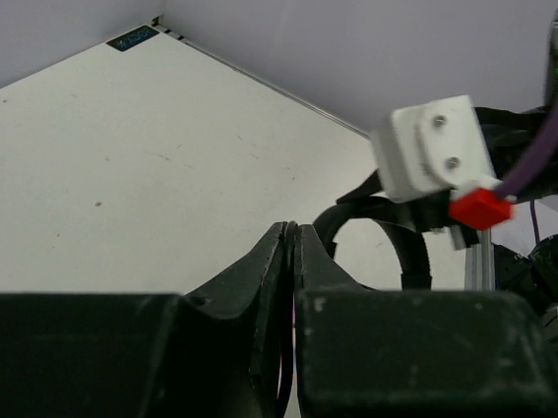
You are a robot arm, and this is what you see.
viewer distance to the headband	316 millimeters.
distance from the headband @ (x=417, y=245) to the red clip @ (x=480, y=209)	166 millimeters.
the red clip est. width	19 millimeters.
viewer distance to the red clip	156 millimeters.
